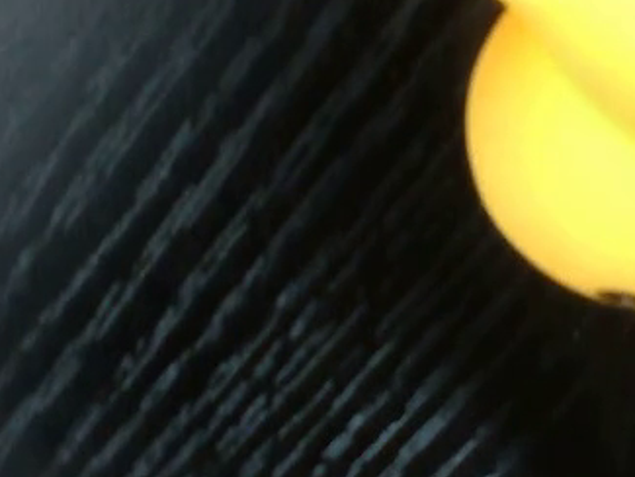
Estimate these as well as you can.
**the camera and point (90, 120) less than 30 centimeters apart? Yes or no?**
Yes

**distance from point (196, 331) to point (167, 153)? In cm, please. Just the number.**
2

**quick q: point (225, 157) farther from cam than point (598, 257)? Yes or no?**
Yes

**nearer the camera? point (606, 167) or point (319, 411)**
point (606, 167)

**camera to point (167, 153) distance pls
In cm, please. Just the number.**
12

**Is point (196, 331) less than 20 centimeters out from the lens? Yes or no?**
Yes

